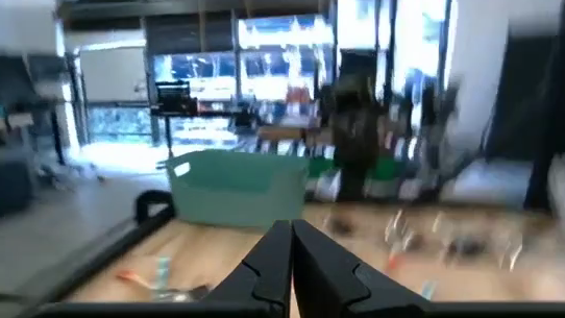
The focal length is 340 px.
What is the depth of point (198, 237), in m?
0.608
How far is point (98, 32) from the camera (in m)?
4.428
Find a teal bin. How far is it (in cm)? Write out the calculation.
Pixel: (245, 198)
Edge pixels: (170, 183), (303, 195)
Span in the image = √((303 − 170)² + (195 − 183)²) = 134 px
True span ≈ 25.3 cm
Depth = focal length × true span ÷ span in the image = 340 × 25.3 ÷ 134 = 64.2 cm
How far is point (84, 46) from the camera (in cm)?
446.9
